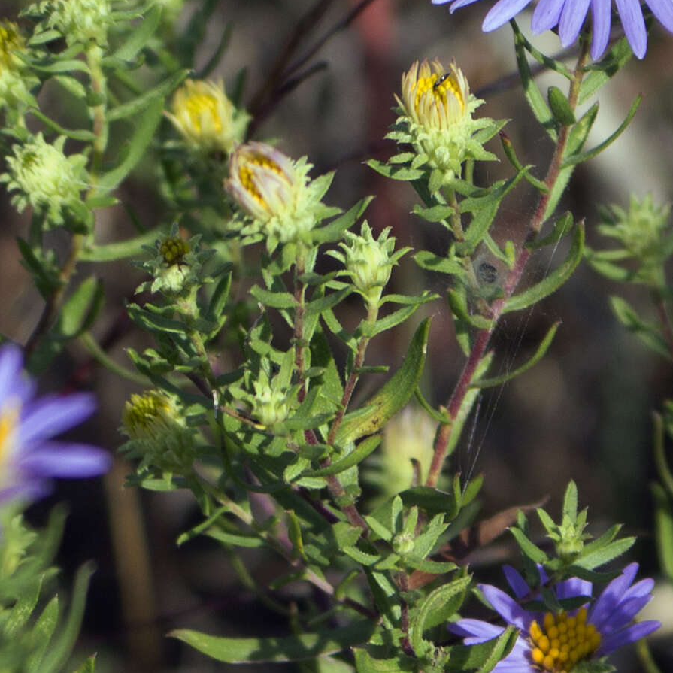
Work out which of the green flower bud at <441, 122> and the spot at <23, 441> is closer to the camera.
the spot at <23, 441>
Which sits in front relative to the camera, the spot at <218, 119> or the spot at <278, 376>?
the spot at <278, 376>
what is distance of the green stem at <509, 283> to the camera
approx. 0.156 m
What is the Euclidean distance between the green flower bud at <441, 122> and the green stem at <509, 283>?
approx. 0.016 m
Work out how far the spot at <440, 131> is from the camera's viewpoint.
approx. 0.149 m
